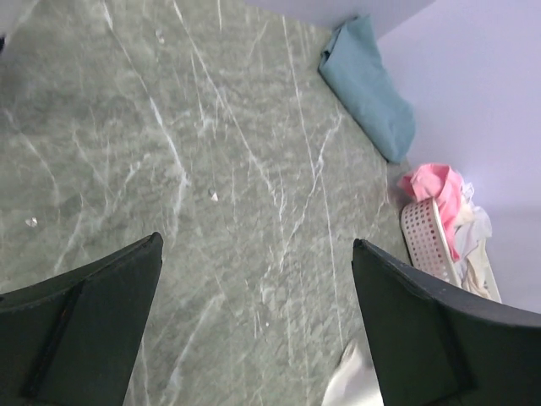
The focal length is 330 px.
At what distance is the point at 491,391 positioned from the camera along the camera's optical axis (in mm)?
60

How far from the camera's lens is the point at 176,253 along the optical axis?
0.33 metres

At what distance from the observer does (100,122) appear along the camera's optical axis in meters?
0.31

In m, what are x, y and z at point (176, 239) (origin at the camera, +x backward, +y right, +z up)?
(-0.333, -0.094, -0.035)

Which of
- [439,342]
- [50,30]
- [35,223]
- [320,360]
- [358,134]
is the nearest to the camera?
[439,342]

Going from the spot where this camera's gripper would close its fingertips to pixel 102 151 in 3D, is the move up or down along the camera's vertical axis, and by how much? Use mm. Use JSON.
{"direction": "up", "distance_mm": 67}

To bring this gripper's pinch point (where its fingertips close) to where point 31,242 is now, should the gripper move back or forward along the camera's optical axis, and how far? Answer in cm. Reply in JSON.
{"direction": "forward", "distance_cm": 10.0}

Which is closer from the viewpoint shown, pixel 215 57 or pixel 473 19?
pixel 215 57

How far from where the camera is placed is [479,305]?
0.251 feet

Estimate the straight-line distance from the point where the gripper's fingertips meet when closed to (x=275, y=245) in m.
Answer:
0.28

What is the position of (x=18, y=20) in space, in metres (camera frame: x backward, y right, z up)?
(-0.284, -0.217, 0.159)

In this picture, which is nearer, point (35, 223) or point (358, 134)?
point (35, 223)

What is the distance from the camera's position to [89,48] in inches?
12.66

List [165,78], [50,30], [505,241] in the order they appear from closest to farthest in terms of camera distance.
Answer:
1. [50,30]
2. [165,78]
3. [505,241]

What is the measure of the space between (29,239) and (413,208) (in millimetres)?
632

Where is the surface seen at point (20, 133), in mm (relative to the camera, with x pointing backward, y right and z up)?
(-263, -200, 58)

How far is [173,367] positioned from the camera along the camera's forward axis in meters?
0.30

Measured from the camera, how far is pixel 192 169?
0.37 metres

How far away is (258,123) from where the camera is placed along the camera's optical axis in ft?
1.52

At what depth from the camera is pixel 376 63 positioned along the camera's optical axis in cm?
73.7

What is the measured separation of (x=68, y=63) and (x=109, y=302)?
29.3 centimetres

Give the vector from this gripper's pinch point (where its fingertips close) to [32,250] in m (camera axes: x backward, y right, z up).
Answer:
(-0.099, -0.174, -0.017)

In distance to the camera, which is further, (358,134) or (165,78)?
(358,134)

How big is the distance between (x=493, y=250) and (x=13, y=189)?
891mm

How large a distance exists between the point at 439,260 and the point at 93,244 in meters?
0.58

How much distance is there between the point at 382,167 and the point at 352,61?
0.22 metres

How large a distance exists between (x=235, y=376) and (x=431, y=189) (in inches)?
19.10
